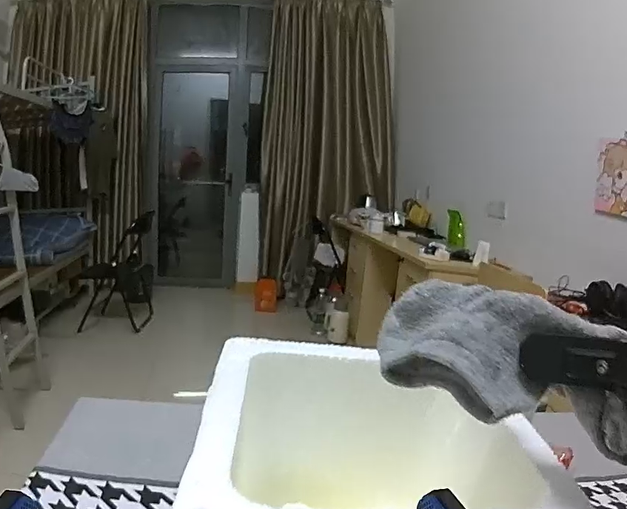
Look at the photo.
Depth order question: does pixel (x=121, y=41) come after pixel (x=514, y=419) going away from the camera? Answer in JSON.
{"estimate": true}
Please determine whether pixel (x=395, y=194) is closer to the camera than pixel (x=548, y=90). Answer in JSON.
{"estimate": false}
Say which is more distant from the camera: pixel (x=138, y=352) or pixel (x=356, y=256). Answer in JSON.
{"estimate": "pixel (x=356, y=256)"}
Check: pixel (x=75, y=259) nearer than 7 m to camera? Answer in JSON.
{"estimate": true}
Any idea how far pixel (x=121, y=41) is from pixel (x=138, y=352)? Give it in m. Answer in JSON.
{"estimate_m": 2.69}
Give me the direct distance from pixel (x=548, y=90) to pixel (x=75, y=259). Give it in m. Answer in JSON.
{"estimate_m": 3.21}
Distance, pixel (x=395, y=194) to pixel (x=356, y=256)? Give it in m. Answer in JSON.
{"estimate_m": 1.15}
